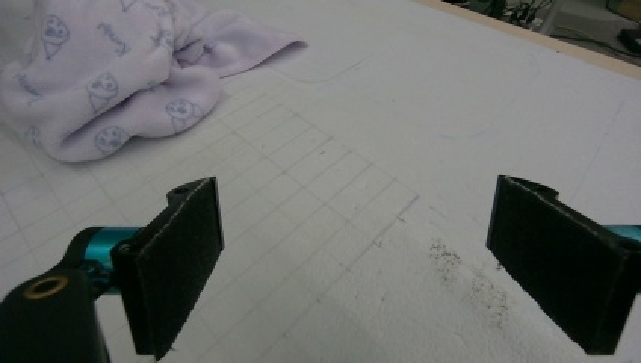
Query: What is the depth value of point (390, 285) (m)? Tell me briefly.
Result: Maybe 0.173 m.
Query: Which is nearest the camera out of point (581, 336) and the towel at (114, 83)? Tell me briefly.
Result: Point (581, 336) is in front.
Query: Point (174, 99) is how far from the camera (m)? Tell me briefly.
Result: It's 0.246 m away.
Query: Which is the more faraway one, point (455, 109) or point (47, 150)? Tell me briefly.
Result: Point (455, 109) sits farther back.
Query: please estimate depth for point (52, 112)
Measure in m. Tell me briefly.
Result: The camera is 0.205 m from point (52, 112).
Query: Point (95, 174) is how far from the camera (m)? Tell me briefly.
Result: I'd estimate 0.222 m.
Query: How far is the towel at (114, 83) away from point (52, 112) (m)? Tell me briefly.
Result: Estimated: 0.041 m.
